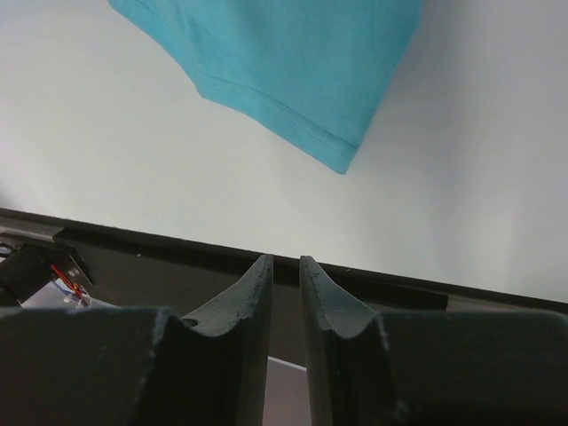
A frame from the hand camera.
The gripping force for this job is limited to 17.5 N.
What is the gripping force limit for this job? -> The gripping force limit is 17.5 N.
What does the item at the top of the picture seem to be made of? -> Soft fabric
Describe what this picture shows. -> A dark two-fingered gripper is seen over a pale work surface with a piece of blue-green fabric on it, and a dark strip runs along the edge of the surface.
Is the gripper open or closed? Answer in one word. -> Open
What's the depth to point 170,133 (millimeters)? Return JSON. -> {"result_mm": 259}
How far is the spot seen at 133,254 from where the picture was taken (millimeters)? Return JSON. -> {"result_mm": 375}
